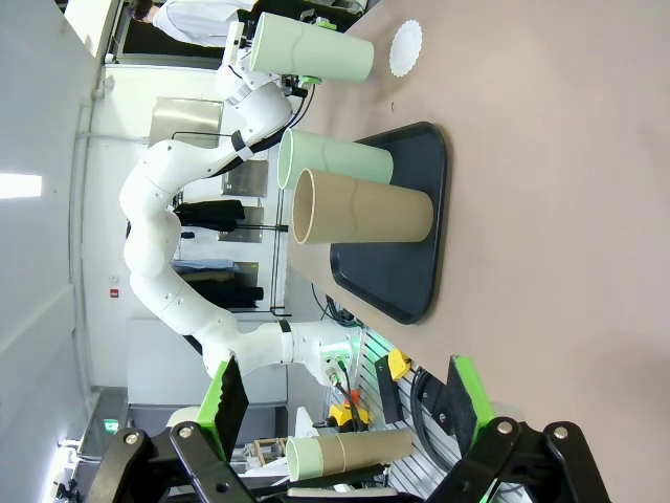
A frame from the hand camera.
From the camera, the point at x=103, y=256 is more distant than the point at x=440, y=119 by 3.33 metres.
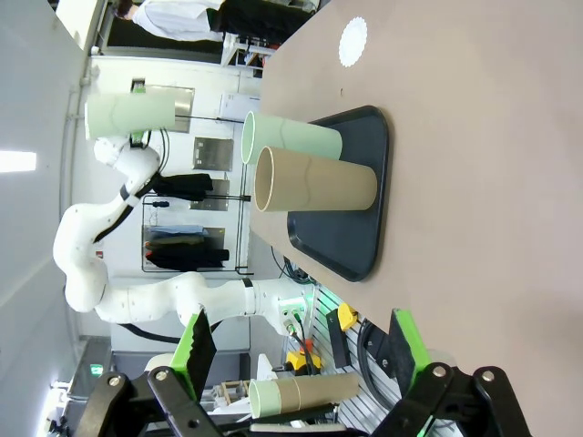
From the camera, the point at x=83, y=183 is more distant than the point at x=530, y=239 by 3.42 metres.
